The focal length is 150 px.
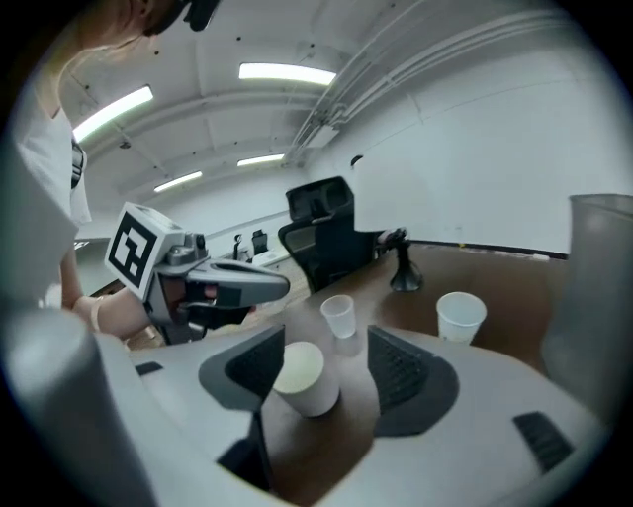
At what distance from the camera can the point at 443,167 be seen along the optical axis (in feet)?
5.52

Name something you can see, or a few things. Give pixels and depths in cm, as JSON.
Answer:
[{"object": "cream cup", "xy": [300, 374], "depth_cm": 15.7}]

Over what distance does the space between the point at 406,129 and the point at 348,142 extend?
1.50m

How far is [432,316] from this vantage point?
268 millimetres

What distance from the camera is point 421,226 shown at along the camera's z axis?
237.5 centimetres

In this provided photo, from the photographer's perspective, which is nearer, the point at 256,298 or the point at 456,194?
the point at 256,298

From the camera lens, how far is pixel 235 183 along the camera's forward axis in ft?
13.14

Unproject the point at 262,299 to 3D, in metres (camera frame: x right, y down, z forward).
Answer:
(-0.063, 0.047, 0.143)

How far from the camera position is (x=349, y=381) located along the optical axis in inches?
7.97

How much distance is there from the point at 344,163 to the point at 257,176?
285.6 centimetres

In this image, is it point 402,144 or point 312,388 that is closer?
point 312,388

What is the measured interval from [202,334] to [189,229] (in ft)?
16.90

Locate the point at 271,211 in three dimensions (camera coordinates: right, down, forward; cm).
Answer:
(-175.1, -138.7, 467.6)

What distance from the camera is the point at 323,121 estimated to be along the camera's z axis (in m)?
2.59

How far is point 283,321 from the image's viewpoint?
1.353 ft

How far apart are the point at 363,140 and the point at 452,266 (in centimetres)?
335.5

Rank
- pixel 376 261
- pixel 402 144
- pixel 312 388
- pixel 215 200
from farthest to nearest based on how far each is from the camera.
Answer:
pixel 215 200, pixel 402 144, pixel 376 261, pixel 312 388

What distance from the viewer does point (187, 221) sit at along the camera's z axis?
341.6cm
